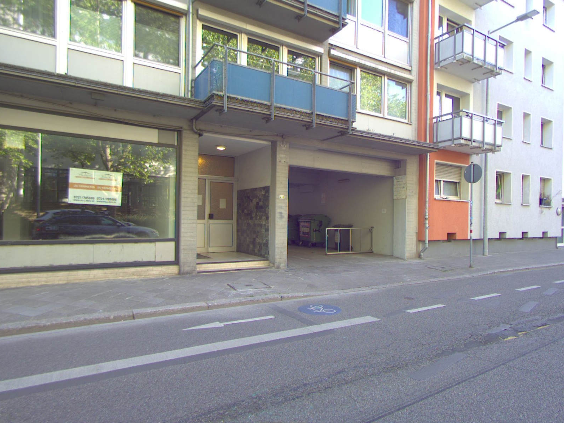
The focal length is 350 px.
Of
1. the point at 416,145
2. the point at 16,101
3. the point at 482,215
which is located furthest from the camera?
the point at 482,215

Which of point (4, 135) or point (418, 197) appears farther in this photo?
point (418, 197)

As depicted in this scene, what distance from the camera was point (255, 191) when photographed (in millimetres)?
10349

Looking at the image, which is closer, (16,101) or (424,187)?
(16,101)

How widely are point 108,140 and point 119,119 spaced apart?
1.76 ft

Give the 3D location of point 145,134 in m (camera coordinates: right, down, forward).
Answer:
(-3.08, -1.65, 7.75)

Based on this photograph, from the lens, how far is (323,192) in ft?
53.3

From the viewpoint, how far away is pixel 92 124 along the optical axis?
23.7ft

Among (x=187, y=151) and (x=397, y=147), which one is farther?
(x=397, y=147)

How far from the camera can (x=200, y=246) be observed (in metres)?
10.9

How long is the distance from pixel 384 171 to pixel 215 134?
6482mm

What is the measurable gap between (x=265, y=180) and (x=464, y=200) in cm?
858

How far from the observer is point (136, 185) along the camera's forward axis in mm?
13139

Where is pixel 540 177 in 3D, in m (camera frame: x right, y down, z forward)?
(12.91, -1.64, 17.66)

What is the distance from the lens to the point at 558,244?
60.3ft

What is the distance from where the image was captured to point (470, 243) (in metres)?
14.4

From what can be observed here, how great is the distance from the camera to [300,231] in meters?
16.0

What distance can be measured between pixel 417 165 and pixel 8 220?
44.4ft

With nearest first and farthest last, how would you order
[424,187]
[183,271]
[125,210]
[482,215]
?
[183,271] → [424,187] → [482,215] → [125,210]

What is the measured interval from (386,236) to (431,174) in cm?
267

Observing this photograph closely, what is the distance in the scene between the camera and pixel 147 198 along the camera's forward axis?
11.2m

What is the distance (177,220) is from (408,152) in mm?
8360

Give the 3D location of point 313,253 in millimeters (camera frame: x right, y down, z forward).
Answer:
(1092, 1403, 12138)
